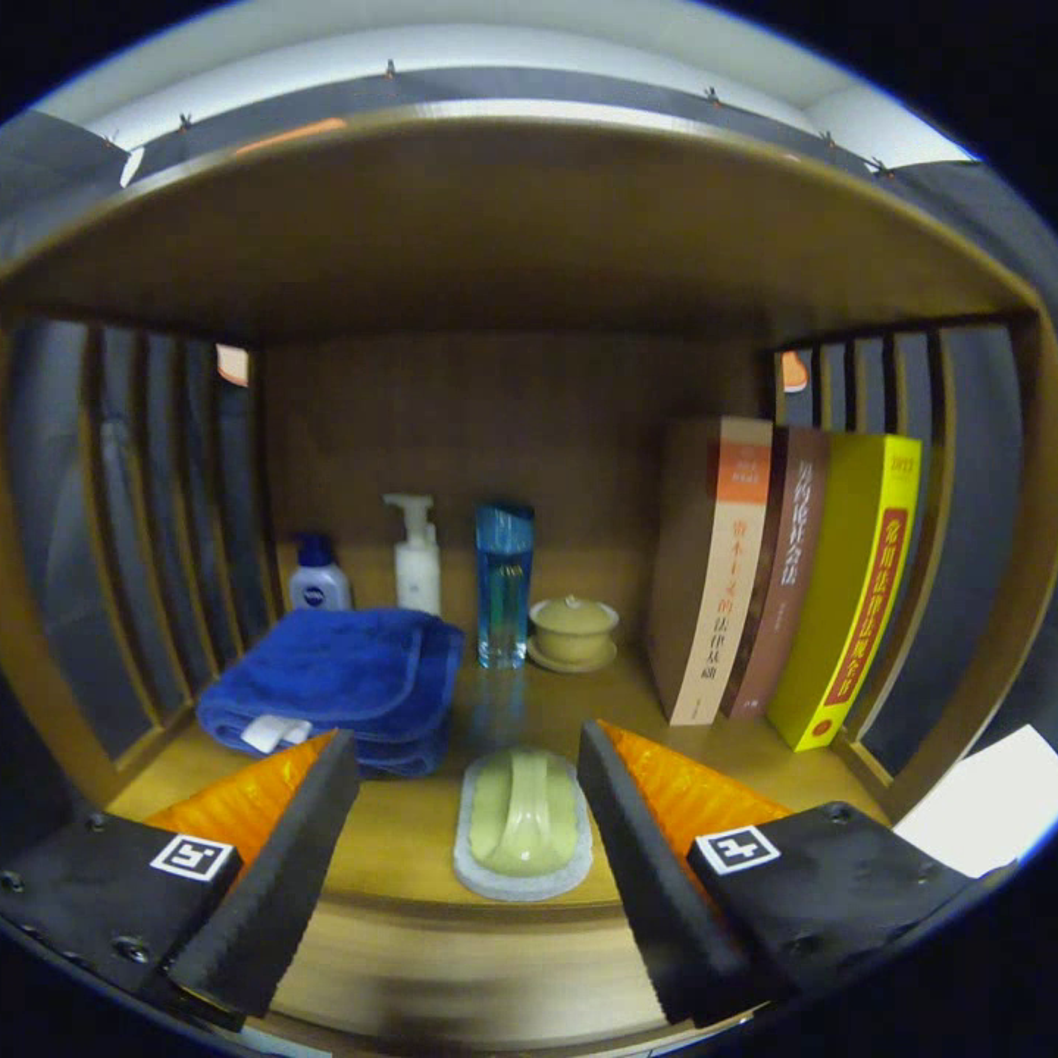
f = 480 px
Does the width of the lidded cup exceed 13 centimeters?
no

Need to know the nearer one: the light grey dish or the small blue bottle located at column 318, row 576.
light grey dish

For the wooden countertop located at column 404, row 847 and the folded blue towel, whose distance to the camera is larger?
folded blue towel

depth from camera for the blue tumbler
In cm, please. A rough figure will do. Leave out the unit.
44

